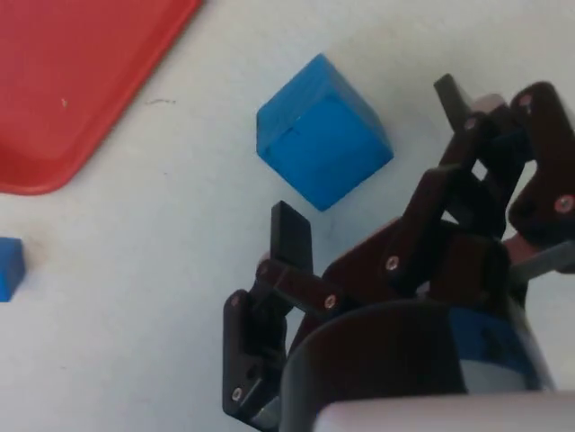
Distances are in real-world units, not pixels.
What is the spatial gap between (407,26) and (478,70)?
0.156 ft

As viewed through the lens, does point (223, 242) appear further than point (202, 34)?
Yes

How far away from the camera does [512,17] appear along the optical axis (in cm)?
27.7

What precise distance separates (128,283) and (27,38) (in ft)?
0.545

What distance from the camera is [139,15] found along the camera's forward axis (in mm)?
265

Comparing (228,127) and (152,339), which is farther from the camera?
(152,339)

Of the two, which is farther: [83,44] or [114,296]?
[114,296]

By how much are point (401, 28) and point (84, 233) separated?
0.222 m

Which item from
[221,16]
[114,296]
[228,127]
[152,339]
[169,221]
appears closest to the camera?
[221,16]

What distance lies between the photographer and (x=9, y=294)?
336 mm

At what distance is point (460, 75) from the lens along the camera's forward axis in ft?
0.964

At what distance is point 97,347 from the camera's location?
40.6cm

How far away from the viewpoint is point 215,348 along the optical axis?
413 mm

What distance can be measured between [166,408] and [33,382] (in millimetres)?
104

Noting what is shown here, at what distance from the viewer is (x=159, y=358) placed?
416 millimetres

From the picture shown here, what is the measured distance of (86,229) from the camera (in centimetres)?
34.2

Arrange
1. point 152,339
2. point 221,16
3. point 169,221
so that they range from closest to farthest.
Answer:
point 221,16
point 169,221
point 152,339

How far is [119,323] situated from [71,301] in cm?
3.6

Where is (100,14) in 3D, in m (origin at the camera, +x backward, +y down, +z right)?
(-0.264, -0.101, -0.091)

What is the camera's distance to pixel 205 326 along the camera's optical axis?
39.8cm

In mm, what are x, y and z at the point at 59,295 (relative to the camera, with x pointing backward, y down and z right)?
(-373, 47, -156)

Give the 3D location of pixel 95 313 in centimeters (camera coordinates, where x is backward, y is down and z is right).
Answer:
(-38.5, 6.2, -13.6)

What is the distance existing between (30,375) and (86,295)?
10.1cm
